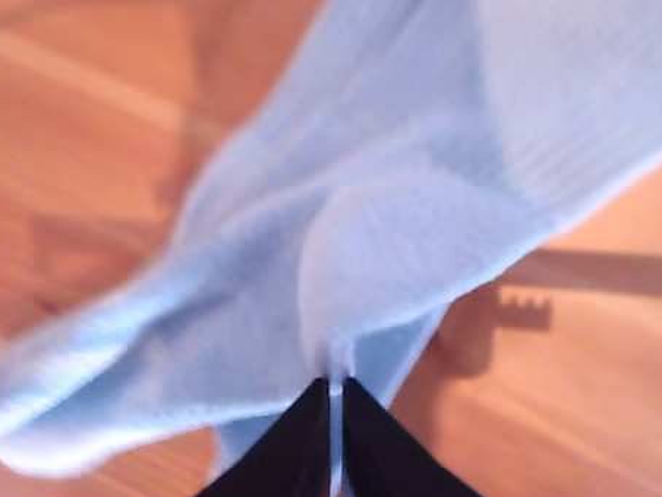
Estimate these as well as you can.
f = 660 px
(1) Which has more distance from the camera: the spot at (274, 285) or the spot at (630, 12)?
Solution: The spot at (274, 285).
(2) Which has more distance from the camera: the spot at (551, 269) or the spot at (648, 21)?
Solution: The spot at (551, 269).
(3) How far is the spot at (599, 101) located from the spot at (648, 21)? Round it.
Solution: Roughly 2 centimeters.
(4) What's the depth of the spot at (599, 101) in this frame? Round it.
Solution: Roughly 15 centimeters.
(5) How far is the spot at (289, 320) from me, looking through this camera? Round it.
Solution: Roughly 17 centimeters.
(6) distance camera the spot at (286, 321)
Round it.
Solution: Roughly 17 centimeters.
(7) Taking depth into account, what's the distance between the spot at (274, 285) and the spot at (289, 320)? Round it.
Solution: Roughly 1 centimeter.
